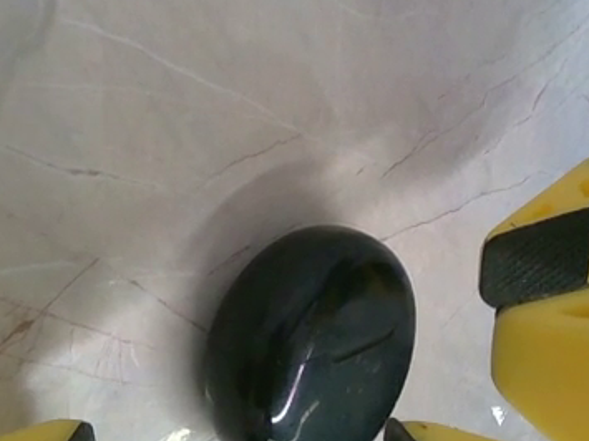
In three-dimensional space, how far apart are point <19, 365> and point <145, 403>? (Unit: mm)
27 millimetres.
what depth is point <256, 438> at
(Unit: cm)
10.9 centimetres.
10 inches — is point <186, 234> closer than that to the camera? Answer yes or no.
Yes.
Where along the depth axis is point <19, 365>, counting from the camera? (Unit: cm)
9.0 centimetres.
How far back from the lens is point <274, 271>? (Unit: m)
0.113 metres.
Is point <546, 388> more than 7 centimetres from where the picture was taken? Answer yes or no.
Yes.
